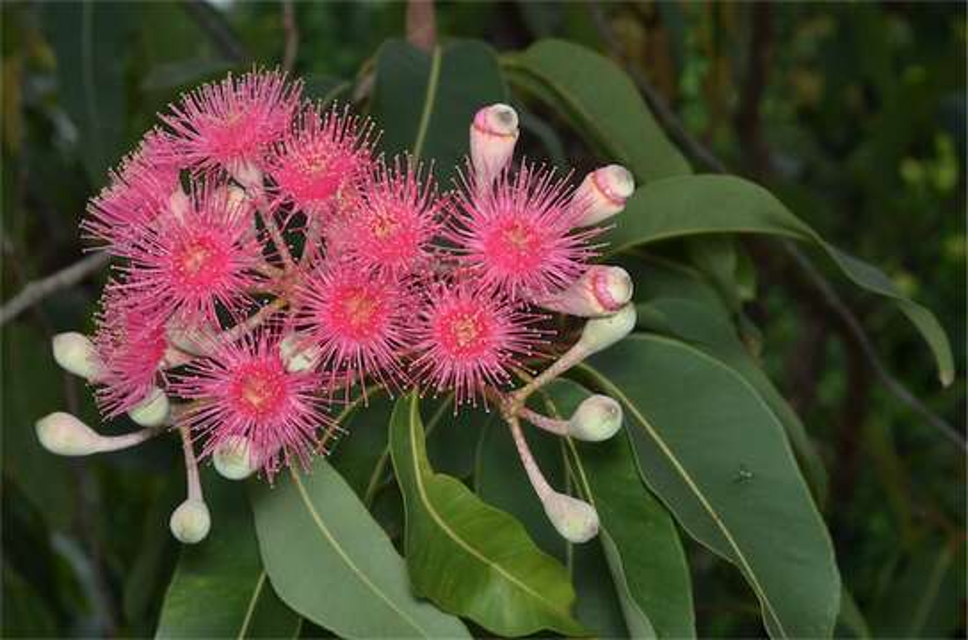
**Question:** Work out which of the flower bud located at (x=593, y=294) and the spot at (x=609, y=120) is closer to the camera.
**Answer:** The flower bud located at (x=593, y=294)

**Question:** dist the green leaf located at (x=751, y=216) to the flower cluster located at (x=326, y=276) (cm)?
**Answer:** ~13.8 centimetres

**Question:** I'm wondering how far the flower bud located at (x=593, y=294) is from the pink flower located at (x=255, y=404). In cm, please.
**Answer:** ~8.9 centimetres

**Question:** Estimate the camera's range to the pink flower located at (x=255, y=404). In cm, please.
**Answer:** ~51.6 centimetres

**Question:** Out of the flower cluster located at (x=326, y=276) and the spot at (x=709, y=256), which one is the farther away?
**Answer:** The spot at (x=709, y=256)

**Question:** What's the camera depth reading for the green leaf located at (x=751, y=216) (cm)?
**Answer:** ~58.6 centimetres

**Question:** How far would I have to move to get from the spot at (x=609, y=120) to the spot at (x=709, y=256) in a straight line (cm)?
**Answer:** ~5.9 centimetres

